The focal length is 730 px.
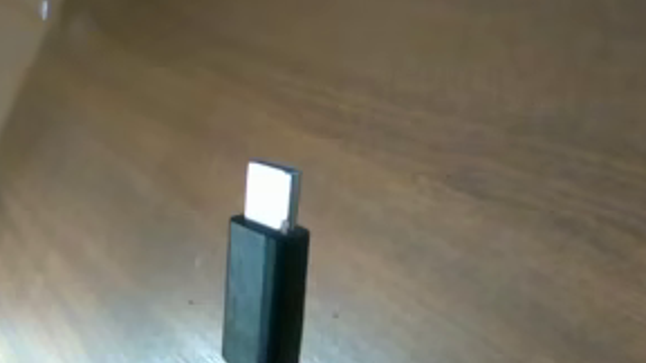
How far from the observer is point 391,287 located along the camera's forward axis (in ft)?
1.33

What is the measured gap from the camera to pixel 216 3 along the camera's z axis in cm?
62.5

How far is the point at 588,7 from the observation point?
38.1cm

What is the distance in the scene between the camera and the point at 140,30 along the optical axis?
0.71 metres

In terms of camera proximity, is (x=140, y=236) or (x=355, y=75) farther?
(x=140, y=236)

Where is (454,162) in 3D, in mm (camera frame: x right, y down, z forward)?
(70, -10, 405)

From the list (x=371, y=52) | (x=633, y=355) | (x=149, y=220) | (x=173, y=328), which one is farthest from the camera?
(x=149, y=220)

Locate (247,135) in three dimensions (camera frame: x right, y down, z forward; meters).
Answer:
(-0.056, -0.034, 0.535)

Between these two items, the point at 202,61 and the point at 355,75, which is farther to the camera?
the point at 202,61

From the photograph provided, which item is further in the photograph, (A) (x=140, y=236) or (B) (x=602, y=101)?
(A) (x=140, y=236)

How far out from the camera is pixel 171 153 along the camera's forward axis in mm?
596

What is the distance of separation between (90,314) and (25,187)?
240 millimetres

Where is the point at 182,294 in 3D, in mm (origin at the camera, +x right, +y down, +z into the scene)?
(-103, 83, 527)

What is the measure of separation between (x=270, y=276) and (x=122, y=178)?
576mm

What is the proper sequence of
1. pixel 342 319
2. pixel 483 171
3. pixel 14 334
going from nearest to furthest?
pixel 483 171 → pixel 342 319 → pixel 14 334

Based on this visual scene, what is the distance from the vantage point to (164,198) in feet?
1.91

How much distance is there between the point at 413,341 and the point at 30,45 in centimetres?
67.6

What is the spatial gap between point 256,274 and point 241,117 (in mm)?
466

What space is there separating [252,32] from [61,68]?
1.102 feet

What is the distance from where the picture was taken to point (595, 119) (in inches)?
14.09

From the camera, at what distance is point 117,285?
0.59 metres

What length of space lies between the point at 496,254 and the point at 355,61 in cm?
17.4

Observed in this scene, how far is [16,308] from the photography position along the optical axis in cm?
70.0
